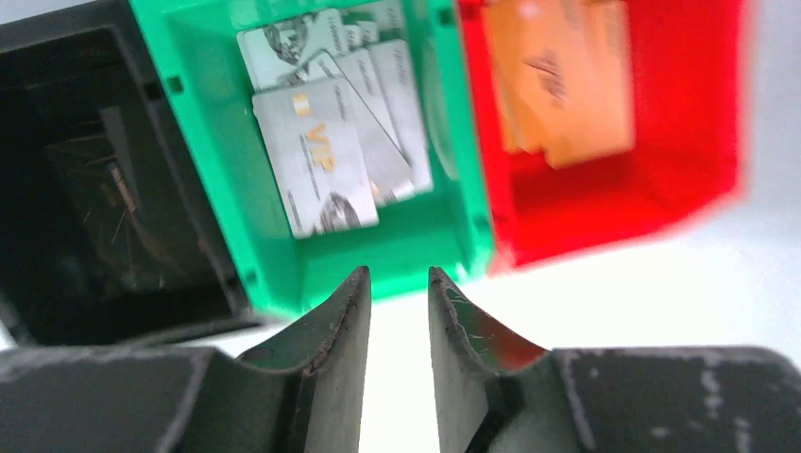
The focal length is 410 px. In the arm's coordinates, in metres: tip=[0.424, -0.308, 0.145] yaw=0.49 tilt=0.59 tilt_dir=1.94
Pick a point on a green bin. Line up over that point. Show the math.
Green bin: pixel (432, 231)
Spot straight below the gripper: (386, 204)
Offset right in the picture ≈ 0.028 m
Offset up in the picture ≈ -0.016 m
Picture right, in the arm's axes = (cos(yaw), sin(yaw)) = (cos(0.49), sin(0.49)) = (0.882, 0.471)
Picture up, in the arm's axes = (-sin(yaw), cos(yaw)) = (-0.471, 0.882)
Move = offset right × picture right + offset up × picture up = 0.028 × (0.882, 0.471) + (-0.016) × (-0.471, 0.882) = (0.032, -0.001) m
Goal = tip + move = (0.424, -0.308) + (0.032, -0.001) = (0.456, -0.309) m
Distance to move = √(0.032² + (-0.001)²) = 0.032 m
Lined up already (within 0.02 m)? 0.032 ≥ 0.02, so no
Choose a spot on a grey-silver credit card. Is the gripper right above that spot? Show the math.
Grey-silver credit card: pixel (304, 113)
Spot straight below the gripper: (386, 204)
Offset right in the picture ≈ -0.046 m
Offset up in the picture ≈ 0.056 m
Picture right, in the arm's axes = (cos(yaw), sin(yaw)) = (cos(0.49), sin(0.49)) = (0.882, 0.471)
Picture up, in the arm's axes = (-sin(yaw), cos(yaw)) = (-0.471, 0.882)
Move = offset right × picture right + offset up × picture up = -0.046 × (0.882, 0.471) + 0.056 × (-0.471, 0.882) = (-0.067, 0.028) m
Goal = tip + move = (0.424, -0.308) + (-0.067, 0.028) = (0.357, -0.280) m
Distance to move = √((-0.067)² + 0.028²) = 0.073 m
Lined up (within 0.02 m)? 0.073 ≥ 0.02, so no
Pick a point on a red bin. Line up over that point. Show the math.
Red bin: pixel (607, 200)
Spot straight below the gripper: (386, 204)
Offset right in the picture ≈ 0.137 m
Offset up in the picture ≈ 0.003 m
Picture right, in the arm's axes = (cos(yaw), sin(yaw)) = (cos(0.49), sin(0.49)) = (0.882, 0.471)
Picture up, in the arm's axes = (-sin(yaw), cos(yaw)) = (-0.471, 0.882)
Move = offset right × picture right + offset up × picture up = 0.137 × (0.882, 0.471) + 0.003 × (-0.471, 0.882) = (0.119, 0.067) m
Goal = tip + move = (0.424, -0.308) + (0.119, 0.067) = (0.543, -0.241) m
Distance to move = √(0.119² + 0.067²) = 0.137 m
Lined up already (within 0.02 m)? 0.137 ≥ 0.02, so no
